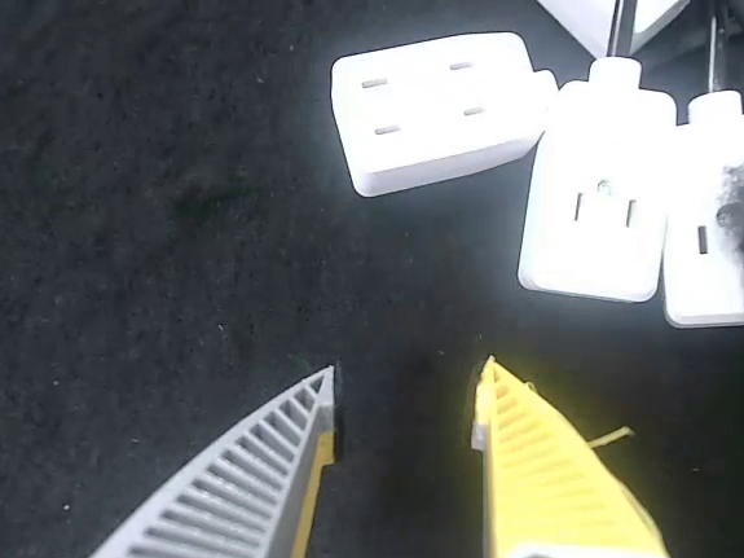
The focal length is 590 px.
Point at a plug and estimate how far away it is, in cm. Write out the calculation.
Position in the image: (435, 110)
Edges: (340, 130), (557, 87)
Apparent size = √((557 − 340)² + (130 − 87)²) = 221 px
True size ≈ 5.2 cm
Depth = focal length × true size / apparent size = 590 × 5.2 / 221 = 13.9 cm
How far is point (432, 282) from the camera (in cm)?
15.2
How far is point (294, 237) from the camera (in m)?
0.154
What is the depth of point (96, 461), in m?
0.145
